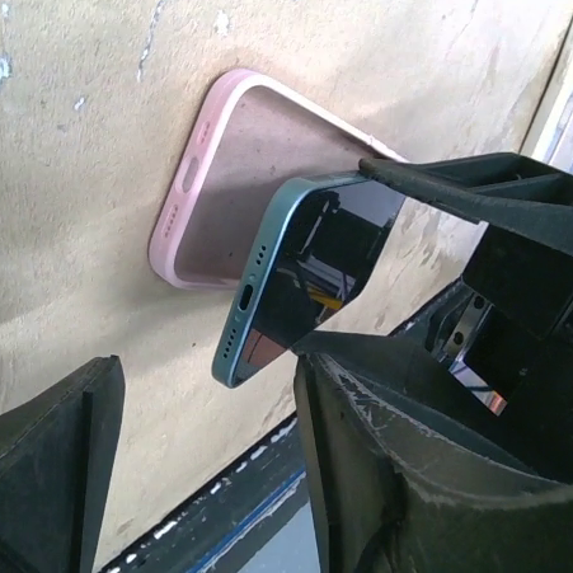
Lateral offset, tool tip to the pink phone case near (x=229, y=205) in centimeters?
right 0.4 cm

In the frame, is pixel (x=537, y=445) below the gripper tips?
yes

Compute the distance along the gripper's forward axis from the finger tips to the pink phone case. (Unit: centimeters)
7.2 cm

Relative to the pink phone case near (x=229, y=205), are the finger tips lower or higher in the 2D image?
lower

